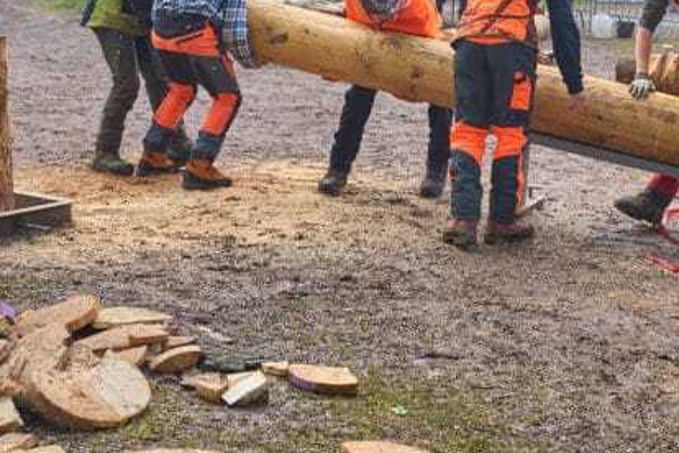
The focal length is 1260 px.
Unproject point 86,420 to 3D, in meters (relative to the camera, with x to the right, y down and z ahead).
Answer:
(-0.83, 0.64, 4.23)

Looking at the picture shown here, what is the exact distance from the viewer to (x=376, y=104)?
1232 centimetres

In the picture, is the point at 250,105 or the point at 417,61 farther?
the point at 250,105

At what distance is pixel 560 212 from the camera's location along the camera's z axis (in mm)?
7888

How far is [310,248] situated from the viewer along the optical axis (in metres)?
6.64

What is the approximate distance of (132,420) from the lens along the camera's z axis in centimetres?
433

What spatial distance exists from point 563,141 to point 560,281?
1.05 m

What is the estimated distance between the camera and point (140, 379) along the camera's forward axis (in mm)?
4526

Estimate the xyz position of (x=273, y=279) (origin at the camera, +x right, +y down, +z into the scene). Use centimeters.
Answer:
(-31, 25, 604)

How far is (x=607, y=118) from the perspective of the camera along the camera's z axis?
6894 millimetres

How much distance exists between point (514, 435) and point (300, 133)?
20.4 ft

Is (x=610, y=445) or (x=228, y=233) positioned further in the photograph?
(x=228, y=233)

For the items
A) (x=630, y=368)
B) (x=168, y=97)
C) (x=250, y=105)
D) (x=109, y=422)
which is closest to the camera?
(x=109, y=422)

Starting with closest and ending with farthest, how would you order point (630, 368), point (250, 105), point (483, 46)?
point (630, 368) → point (483, 46) → point (250, 105)

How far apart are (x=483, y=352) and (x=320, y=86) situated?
27.9 ft

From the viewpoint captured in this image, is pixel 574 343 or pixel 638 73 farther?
pixel 638 73

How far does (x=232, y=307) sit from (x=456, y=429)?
1.51 m

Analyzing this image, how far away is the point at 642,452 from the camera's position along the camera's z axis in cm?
428

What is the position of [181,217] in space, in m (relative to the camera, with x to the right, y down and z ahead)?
(-0.90, -0.05, 7.20)

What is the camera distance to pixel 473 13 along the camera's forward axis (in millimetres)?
6599

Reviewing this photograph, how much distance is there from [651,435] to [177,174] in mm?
4654

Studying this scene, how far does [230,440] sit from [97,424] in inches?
17.5

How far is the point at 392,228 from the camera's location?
23.3 feet
